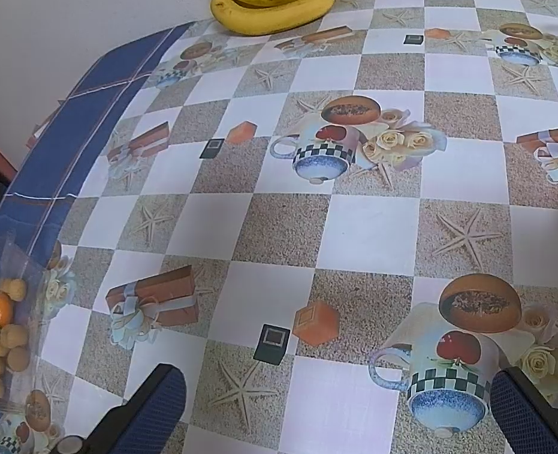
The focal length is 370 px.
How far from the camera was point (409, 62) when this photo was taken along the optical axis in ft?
1.078

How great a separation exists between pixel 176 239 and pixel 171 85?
25.2cm

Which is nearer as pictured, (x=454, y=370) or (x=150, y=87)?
(x=454, y=370)

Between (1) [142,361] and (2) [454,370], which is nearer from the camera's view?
(2) [454,370]

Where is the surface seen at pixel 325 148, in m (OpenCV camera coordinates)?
(0.038, -0.065, 0.299)

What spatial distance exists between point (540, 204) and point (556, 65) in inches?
7.51

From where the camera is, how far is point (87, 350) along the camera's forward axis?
0.280 m

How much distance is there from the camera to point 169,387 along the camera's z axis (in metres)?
0.096

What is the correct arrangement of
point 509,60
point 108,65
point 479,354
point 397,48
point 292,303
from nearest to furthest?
point 479,354 → point 292,303 → point 509,60 → point 397,48 → point 108,65

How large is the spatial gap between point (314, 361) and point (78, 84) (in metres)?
0.704

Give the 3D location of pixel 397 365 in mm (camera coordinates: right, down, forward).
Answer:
(67, 80, 194)

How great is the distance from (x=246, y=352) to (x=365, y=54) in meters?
0.313

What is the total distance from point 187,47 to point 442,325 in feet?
1.695

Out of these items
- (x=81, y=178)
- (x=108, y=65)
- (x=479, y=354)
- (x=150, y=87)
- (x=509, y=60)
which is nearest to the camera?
(x=479, y=354)

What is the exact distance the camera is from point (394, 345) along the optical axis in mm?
201

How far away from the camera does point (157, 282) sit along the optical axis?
288 millimetres

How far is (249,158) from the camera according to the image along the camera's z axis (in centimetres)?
32.4

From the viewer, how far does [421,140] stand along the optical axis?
10.76 inches

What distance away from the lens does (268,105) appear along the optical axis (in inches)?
13.95

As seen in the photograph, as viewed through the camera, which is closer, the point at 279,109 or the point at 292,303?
the point at 292,303

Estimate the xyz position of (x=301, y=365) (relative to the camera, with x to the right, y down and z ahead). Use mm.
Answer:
(12, 85, 214)

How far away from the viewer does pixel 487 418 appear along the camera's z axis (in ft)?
0.526

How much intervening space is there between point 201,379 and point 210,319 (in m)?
0.043
